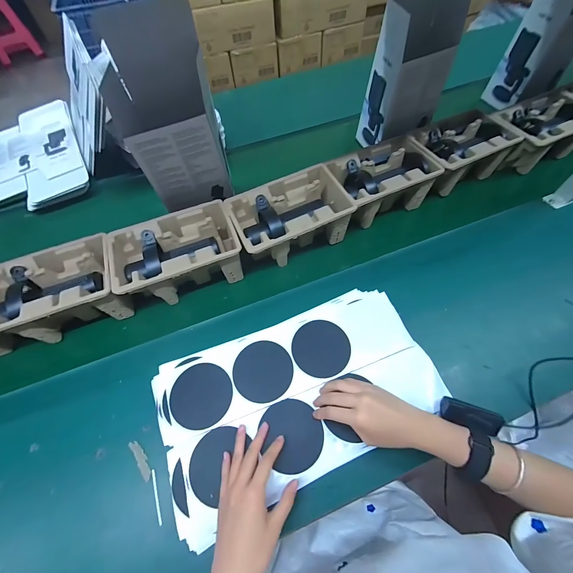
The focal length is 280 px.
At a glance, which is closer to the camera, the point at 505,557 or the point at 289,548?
the point at 505,557

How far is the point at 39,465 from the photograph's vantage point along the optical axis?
42.9 centimetres

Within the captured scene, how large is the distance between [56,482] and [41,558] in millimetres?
85

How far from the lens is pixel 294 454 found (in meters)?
0.395

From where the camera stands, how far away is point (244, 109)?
0.922 meters

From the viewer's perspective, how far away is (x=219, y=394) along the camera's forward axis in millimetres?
430

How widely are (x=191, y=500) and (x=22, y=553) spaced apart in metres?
0.244

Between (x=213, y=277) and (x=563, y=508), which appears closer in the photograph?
(x=563, y=508)

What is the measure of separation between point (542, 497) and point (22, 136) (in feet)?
4.610

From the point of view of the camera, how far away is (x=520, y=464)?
33.0 cm

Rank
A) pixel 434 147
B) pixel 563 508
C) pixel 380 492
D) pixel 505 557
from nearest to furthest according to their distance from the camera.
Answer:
pixel 505 557
pixel 563 508
pixel 380 492
pixel 434 147

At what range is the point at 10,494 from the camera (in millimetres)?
410

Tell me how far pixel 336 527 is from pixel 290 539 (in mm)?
73

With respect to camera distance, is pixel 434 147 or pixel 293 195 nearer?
pixel 293 195

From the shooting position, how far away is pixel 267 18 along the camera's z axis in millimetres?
1419

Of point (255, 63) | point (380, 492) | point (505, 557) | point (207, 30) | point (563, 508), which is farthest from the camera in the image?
point (255, 63)

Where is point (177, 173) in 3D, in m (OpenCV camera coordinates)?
(-0.217, -0.224, 0.556)

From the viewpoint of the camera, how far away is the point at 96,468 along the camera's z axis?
42.1 cm

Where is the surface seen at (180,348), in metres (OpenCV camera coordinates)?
(-0.194, 0.114, 0.511)

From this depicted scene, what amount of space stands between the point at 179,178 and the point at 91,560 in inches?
24.32

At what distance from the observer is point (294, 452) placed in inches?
15.62

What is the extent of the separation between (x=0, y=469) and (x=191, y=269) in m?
0.418

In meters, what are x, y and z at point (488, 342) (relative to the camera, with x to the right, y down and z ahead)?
(0.374, 0.104, 0.519)
